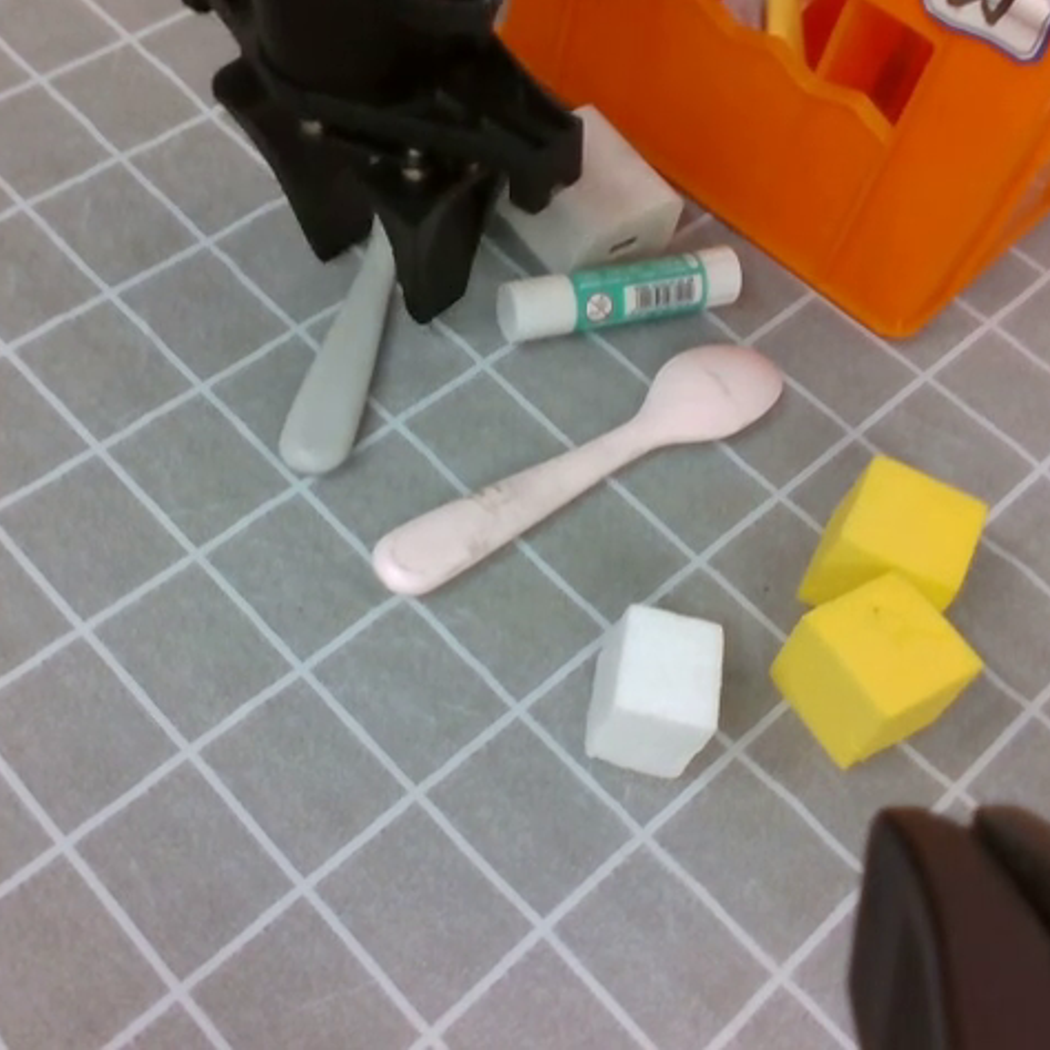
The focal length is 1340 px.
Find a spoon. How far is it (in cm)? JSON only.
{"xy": [709, 390], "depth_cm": 44.2}
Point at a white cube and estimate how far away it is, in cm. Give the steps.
Pixel: (656, 696)
Endpoints: (643, 772), (670, 612)
Apparent size = sqrt((670 - 643)**2 + (772 - 612)**2) = 162 px
Physical size ~ 4.6 cm
Depth = focal length * physical size / apparent size = 1340 * 4.6 / 162 = 38.0 cm
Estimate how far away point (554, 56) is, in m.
0.52
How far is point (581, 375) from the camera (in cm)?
45.4
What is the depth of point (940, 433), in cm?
46.1
